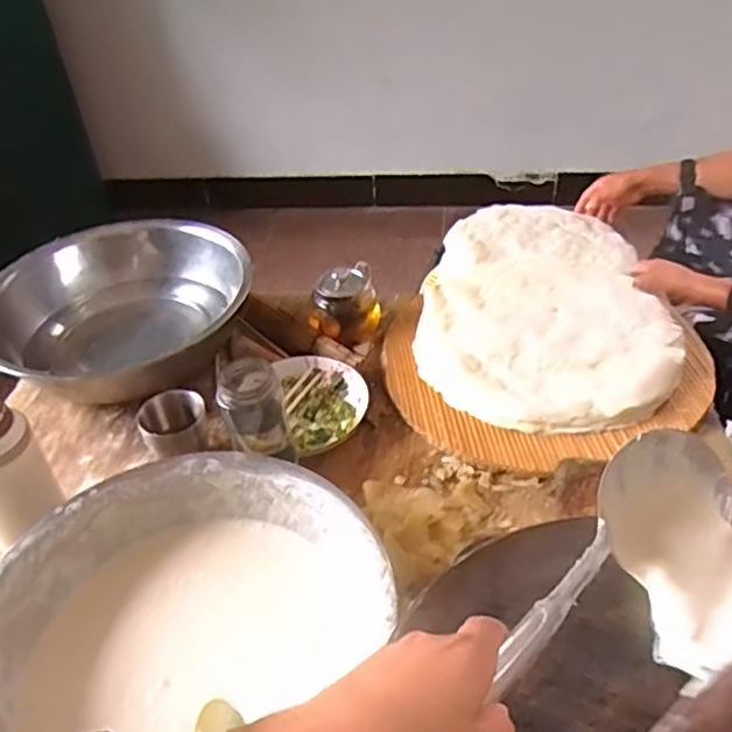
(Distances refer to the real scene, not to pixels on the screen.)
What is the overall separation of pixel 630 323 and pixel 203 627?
2.155 feet

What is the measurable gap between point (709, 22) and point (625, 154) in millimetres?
429

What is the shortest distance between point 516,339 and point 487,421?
127 mm

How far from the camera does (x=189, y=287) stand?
3.419 ft

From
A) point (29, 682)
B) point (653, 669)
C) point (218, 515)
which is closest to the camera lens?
point (653, 669)

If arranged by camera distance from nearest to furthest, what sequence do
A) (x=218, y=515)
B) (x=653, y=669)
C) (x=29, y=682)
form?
(x=653, y=669)
(x=29, y=682)
(x=218, y=515)

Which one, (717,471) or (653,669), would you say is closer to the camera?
(653,669)

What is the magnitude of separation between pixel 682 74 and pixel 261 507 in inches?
79.95

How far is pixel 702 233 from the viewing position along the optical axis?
133.1 centimetres

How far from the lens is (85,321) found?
3.538 feet

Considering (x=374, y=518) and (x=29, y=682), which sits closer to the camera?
(x=29, y=682)

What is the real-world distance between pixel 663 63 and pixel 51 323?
1970 mm

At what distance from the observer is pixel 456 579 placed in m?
0.52

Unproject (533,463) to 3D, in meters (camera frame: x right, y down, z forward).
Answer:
(0.193, 0.113, 0.788)

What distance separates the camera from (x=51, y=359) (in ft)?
3.50

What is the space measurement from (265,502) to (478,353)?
1.143 feet

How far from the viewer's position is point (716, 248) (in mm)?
1316

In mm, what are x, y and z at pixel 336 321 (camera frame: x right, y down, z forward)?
(-43, -65, 992)

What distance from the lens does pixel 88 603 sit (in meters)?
0.65

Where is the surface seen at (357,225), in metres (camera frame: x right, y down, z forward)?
(-0.031, -0.490, 2.380)

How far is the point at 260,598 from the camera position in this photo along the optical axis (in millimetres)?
637

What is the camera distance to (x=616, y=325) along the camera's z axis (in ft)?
3.01

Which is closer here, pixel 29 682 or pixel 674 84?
pixel 29 682
